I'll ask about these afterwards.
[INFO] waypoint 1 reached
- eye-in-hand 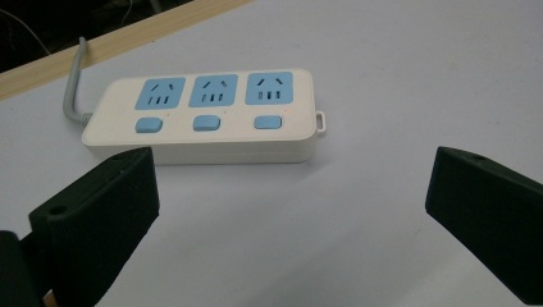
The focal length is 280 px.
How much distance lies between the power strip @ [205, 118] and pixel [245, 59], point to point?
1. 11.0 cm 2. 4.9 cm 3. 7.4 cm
1.
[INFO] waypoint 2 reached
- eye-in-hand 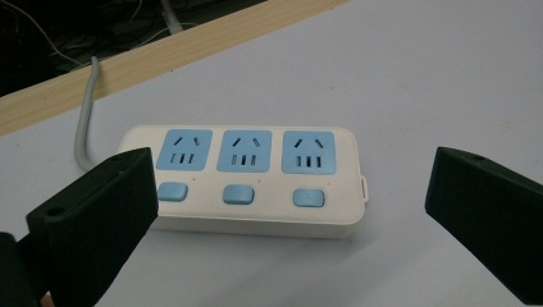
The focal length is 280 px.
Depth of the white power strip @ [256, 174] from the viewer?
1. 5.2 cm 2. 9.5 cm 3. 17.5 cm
3.
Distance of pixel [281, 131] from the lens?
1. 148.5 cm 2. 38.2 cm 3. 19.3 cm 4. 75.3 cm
3.
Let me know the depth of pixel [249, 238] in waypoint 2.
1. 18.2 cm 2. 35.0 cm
1.
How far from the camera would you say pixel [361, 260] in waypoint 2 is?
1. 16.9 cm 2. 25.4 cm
1.
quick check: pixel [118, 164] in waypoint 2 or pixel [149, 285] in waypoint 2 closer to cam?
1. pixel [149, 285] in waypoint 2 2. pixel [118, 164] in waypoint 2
2.
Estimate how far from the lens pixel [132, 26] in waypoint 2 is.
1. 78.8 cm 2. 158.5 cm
2.
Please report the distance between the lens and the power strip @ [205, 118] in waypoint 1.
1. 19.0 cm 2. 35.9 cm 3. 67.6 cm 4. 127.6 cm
1.
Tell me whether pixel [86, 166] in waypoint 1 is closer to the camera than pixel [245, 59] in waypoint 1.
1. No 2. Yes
2.
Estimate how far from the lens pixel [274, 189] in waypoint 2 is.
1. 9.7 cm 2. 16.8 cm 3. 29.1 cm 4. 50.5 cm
2.
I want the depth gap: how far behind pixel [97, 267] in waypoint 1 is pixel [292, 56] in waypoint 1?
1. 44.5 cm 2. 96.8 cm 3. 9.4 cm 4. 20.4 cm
4.
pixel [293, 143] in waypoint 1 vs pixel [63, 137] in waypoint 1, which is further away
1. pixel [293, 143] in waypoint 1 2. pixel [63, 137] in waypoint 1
2.
